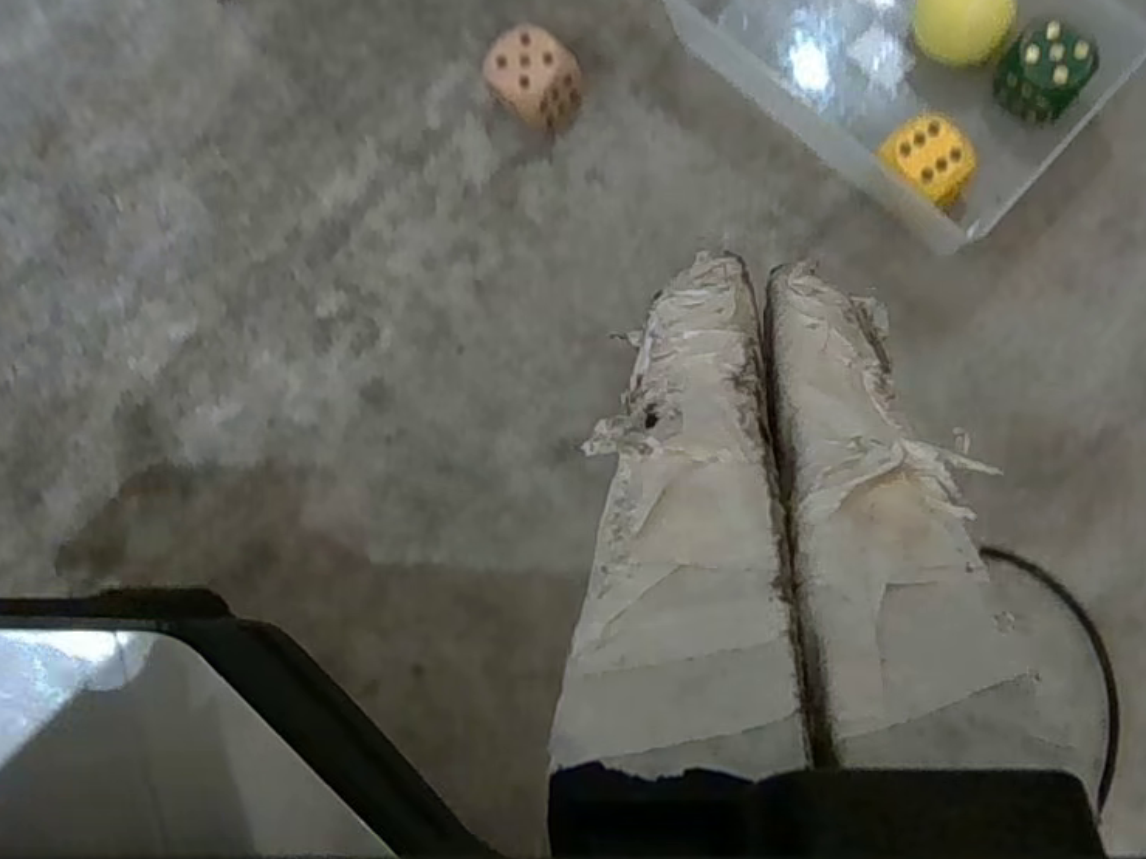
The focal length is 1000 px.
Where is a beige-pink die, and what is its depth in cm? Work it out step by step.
Location: (533, 76)
Edge pixels: (493, 44), (574, 107)
Size in the image = sqrt((574 - 493)**2 + (107 - 44)**2) = 103 px
Physical size ~ 6.7 cm
Depth = focal length * physical size / size in the image = 1000 * 6.7 / 103 = 65.0 cm
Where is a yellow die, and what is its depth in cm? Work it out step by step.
Location: (926, 158)
Edge pixels: (901, 127), (965, 185)
Size in the image = sqrt((965 - 901)**2 + (185 - 127)**2) = 86 px
Physical size ~ 5.4 cm
Depth = focal length * physical size / size in the image = 1000 * 5.4 / 86 = 62.8 cm
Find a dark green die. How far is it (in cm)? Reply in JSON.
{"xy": [1047, 68], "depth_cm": 62.2}
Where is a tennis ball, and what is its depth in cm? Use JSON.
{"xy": [965, 11], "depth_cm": 62.6}
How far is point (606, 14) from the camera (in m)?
0.705
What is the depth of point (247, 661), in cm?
40.4
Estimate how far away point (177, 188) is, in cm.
69.7
